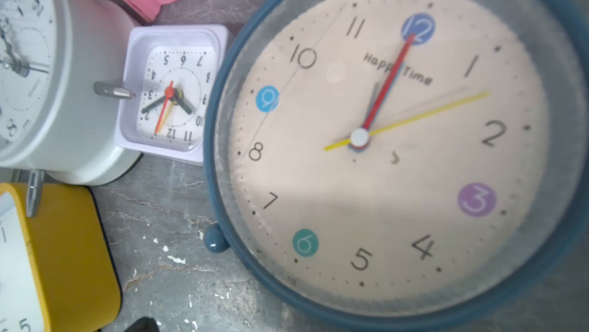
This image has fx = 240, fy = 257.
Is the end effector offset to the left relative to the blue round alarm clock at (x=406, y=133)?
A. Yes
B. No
A
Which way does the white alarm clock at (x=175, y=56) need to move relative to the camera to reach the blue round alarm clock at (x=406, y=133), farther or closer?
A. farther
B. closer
B
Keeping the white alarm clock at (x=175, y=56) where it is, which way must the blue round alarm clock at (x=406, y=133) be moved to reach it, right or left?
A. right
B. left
B
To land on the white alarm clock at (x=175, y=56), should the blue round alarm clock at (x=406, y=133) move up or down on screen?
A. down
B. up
B
